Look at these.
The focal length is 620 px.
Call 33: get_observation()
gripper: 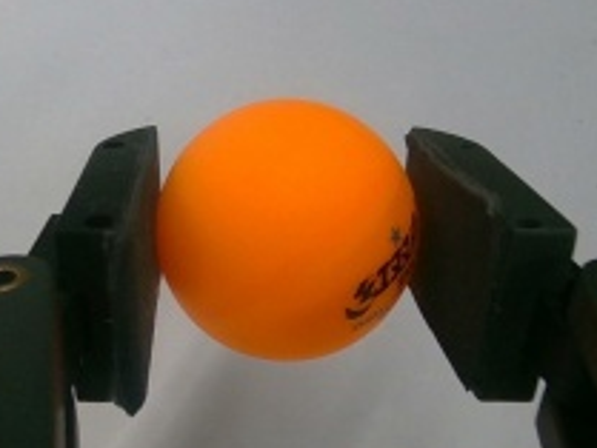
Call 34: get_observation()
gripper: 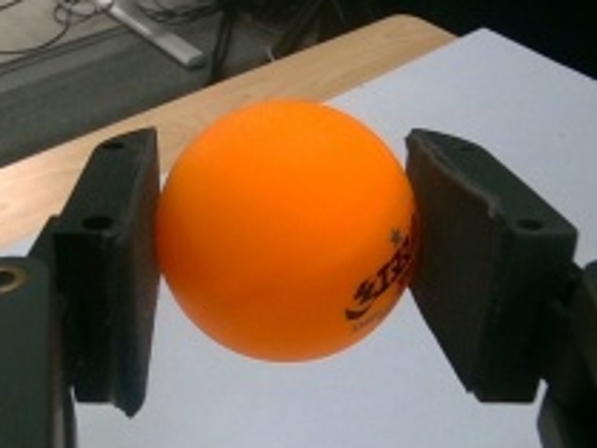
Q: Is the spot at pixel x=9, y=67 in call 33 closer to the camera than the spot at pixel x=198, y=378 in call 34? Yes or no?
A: Yes
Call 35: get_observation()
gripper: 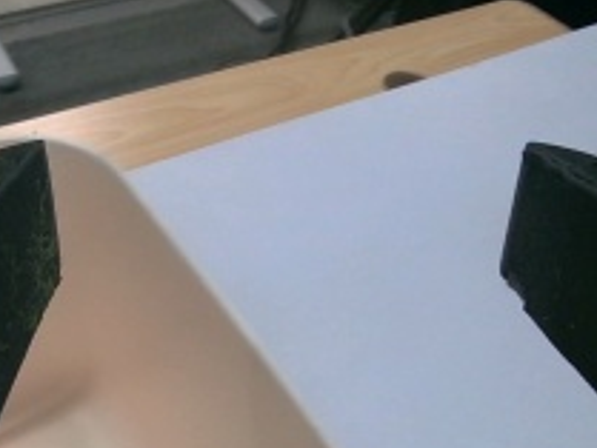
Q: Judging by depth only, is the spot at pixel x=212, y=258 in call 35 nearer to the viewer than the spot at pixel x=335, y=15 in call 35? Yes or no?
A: Yes
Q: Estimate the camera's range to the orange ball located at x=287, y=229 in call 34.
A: 0.088 m
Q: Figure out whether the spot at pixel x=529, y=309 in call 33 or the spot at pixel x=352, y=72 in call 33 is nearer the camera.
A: The spot at pixel x=529, y=309 in call 33
